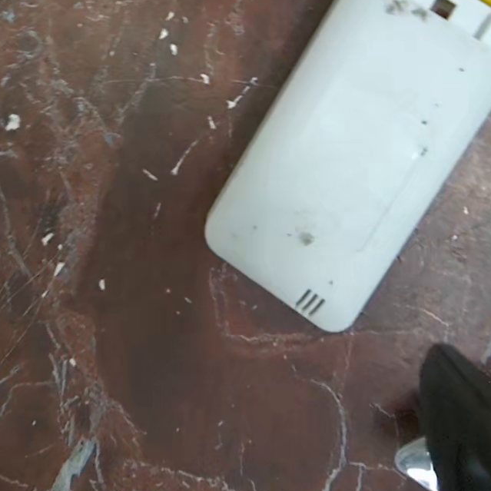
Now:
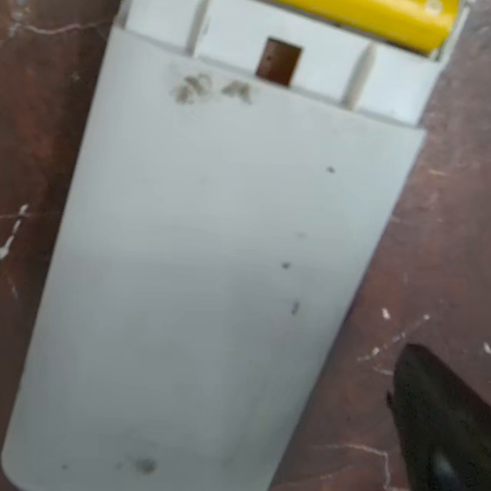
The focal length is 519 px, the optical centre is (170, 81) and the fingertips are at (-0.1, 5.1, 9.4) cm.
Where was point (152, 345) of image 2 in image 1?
[333, 154]
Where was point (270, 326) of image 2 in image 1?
[405, 160]
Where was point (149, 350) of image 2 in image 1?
[330, 157]
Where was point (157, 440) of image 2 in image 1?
[317, 222]
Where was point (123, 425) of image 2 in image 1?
[299, 206]
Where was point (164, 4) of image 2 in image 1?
out of view
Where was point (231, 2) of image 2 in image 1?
out of view
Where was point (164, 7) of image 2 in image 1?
out of view
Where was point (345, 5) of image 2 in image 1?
out of view
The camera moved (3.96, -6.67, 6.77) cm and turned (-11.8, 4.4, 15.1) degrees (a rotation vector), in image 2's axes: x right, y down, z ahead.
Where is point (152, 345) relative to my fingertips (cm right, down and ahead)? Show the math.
Same point in image 1: (333, 154)
Lens distortion: small
With the camera's turn undone = (333, 154) rotated by (11.8, -4.4, -15.1) degrees = (290, 8)
Shift in y = 8 - 345 = -337 px
Pixels from centre = 8 - 81 = -73 px
Depth = (focal length * move down - pixels from centre * move ahead) / shift = (519 * (-6.67) - (-73) * 6.77) / (-337) = (-3461.73 - (-494.21)) / (-337) = -2967.52 / (-337) = 8.8 cm
Right of the camera ~ -0.3 cm
Down from the camera ~ 4.2 cm
Offset = (right, down, depth) - fingertips = (-0.3, 4.2, 8.8) - (-0.1, 5.1, 9.4) = (-0.2, -0.9, -0.6) cm
Between the fingers? maybe
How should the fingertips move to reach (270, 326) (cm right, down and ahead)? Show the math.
Same point in image 1: (405, 160)
Lens distortion: small
With the camera's turn undone = (405, 160) rotated by (11.8, -4.4, -15.1) degrees = (357, -4)
Shift in y = -4 - 326 = -330 px
Pixels from centre = -4 - 81 = -85 px
Depth = (focal length * move down - pixels from centre * move ahead) / shift = (519 * (-6.67) - (-85) * 6.77) / (-330) = (-3461.73 - (-575.45)) / (-330) = -2886.28 / (-330) = 8.7 cm
Right of the camera ~ 1.7 cm
Down from the camera ~ 3.9 cm
Offset = (right, down, depth) - fingertips = (1.7, 3.9, 8.7) - (-0.1, 5.1, 9.4) = (1.8, -1.2, -0.7) cm
Between the fingers? maybe
